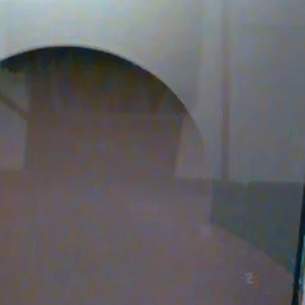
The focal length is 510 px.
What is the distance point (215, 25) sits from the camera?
80 millimetres

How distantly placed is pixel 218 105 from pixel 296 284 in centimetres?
3.6

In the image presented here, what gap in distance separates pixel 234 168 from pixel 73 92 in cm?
2.9

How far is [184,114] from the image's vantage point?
0.271 ft

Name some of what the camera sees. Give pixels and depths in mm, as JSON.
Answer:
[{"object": "phone", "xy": [64, 129], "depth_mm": 80}]

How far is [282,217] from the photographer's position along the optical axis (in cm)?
9.0

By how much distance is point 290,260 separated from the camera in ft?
0.30

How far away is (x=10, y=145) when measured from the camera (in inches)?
3.11

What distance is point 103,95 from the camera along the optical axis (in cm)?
8.0

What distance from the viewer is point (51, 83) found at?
0.256 ft

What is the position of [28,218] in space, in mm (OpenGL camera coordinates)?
(-21, -11, -82)

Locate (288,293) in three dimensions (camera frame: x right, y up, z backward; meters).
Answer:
(0.024, -0.025, -0.094)

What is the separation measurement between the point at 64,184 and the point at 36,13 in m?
0.03

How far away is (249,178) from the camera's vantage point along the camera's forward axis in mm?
87
